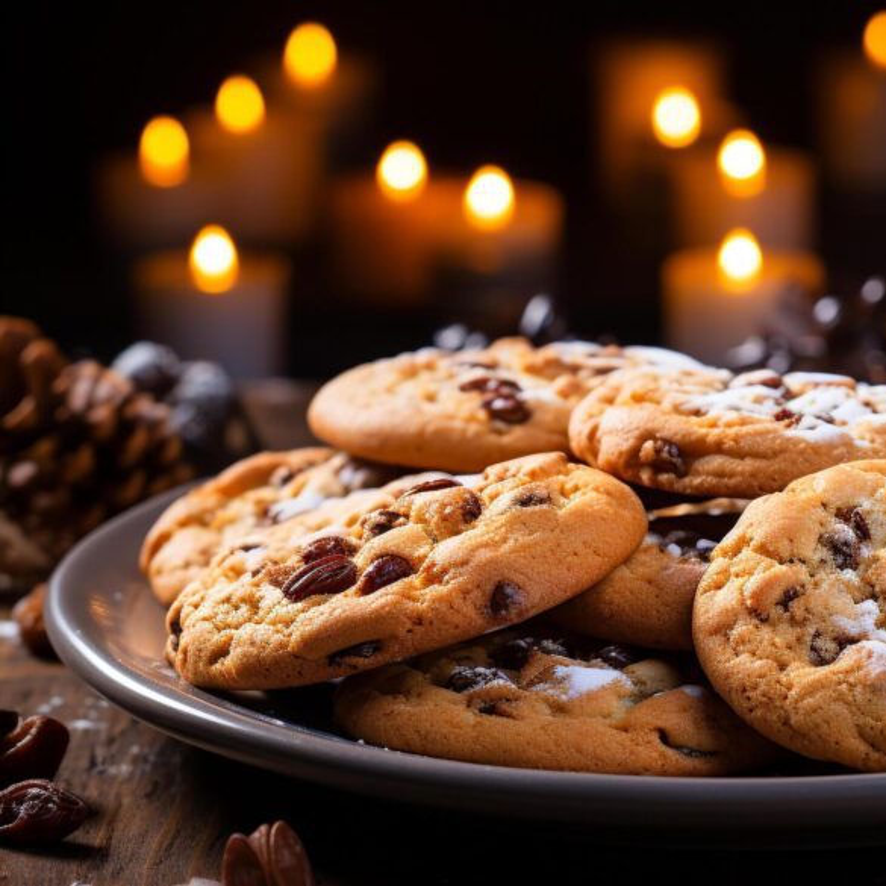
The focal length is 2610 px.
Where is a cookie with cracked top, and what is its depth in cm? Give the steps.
Position in the image: (405, 574)
Edge pixels: (168, 648), (638, 500)
Apparent size = sqrt((638 - 168)**2 + (648 - 500)**2) = 493 px
True size ~ 8.5 cm
Depth = focal length * true size / apparent size = 2610 * 8.5 / 493 = 45.0 cm
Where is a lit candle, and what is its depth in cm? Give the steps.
Position in the image: (867, 108)
Edge pixels: (856, 190), (882, 11)
Apparent size = sqrt((882 - 856)**2 + (190 - 11)**2) = 181 px
True size ~ 7.0 cm
Depth = focal length * true size / apparent size = 2610 * 7.0 / 181 = 100.9 cm
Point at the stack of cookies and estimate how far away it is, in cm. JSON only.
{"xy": [727, 573], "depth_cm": 44.8}
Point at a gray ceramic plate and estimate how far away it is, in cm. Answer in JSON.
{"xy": [786, 798], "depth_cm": 41.2}
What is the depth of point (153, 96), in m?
1.000
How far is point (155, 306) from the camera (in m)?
0.870
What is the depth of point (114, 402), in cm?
63.2
